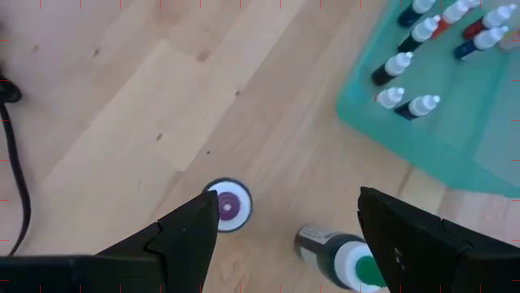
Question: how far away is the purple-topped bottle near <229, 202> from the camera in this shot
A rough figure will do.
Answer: About 15 cm.

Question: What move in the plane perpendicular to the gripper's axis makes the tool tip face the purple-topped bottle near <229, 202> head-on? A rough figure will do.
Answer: Left 3 cm / down 2 cm.

